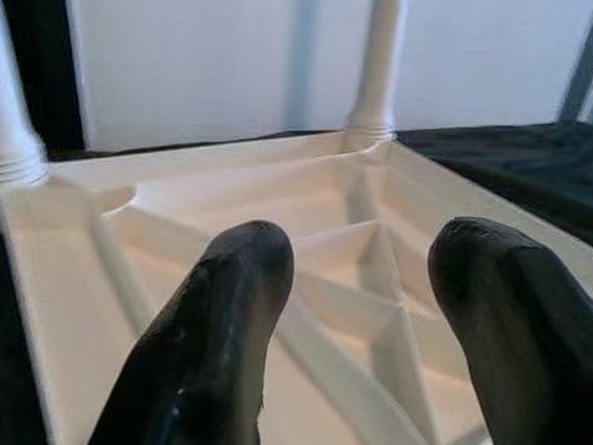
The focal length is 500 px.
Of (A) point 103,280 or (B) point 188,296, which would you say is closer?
(B) point 188,296

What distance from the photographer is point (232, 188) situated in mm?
366

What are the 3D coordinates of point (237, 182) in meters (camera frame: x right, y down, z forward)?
(-0.043, -0.030, 0.368)

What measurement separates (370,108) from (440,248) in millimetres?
411

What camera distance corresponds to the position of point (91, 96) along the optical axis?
498 millimetres

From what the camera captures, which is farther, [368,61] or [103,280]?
[368,61]

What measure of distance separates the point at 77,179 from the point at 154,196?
49mm

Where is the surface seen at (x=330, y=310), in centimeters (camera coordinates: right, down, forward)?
(1.8, 4.6, 25.4)

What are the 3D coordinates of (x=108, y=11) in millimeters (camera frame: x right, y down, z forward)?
(-178, -201, 474)

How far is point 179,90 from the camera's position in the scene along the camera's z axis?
0.53 m

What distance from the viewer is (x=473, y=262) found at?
8.3 cm

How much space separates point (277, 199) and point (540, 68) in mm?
616

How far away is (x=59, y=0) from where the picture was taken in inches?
18.05

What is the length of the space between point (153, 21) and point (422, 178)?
0.31 m

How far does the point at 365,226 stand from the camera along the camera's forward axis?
0.34 metres

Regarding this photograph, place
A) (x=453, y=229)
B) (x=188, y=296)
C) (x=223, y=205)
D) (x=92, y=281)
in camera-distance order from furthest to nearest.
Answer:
(x=223, y=205)
(x=92, y=281)
(x=453, y=229)
(x=188, y=296)

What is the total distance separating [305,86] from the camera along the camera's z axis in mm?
578

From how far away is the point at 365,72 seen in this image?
49.1 cm

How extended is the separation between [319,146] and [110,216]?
210mm

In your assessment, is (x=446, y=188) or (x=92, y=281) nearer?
(x=92, y=281)

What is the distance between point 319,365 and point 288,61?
416 millimetres

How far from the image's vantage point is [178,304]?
0.226 ft

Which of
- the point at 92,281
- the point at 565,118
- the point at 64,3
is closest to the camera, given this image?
the point at 92,281
